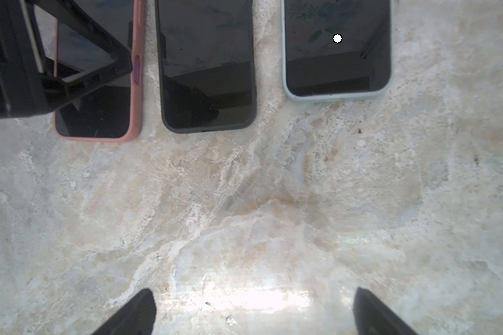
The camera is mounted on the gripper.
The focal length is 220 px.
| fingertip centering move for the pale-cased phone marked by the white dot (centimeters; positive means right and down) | 5.8, -9.9 |
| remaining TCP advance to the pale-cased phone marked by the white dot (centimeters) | 11.0 |
